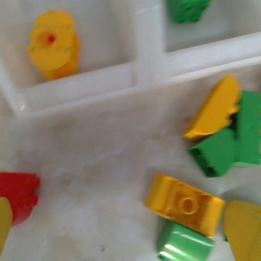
Operator: Estimate the distance between the fingertips and the green brick @ (184, 244). (Unit: m) A rough figure will do. Reply in plain English.
Robot: The green brick @ (184, 244) is 0.10 metres away.
Operator: What's the remaining forward stroke to the yellow brick @ (184, 204) in m? A rough figure will do. Reply in plain English.
Robot: That'd be 0.06 metres.
Operator: Should you shift left or right to be lined up with the yellow brick @ (184, 204)? Reply in plain English.
Robot: Confirmed: right.
